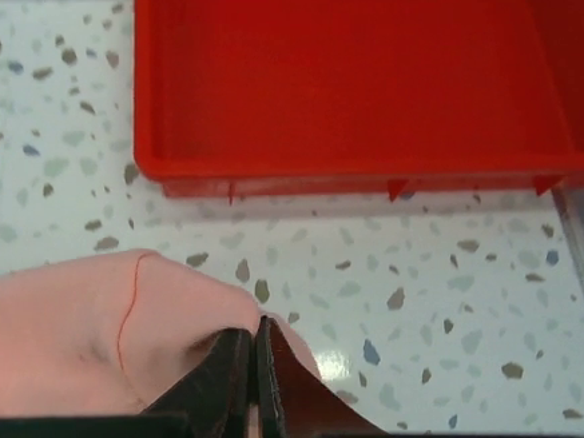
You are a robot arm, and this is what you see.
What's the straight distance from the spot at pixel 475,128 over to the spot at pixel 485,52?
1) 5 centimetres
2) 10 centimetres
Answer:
2) 10 centimetres
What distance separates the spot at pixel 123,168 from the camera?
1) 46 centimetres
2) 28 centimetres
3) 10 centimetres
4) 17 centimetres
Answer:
1) 46 centimetres
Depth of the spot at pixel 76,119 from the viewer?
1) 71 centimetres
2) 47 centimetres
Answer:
2) 47 centimetres
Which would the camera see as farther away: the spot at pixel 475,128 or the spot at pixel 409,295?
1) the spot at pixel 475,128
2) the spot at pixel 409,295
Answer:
1) the spot at pixel 475,128
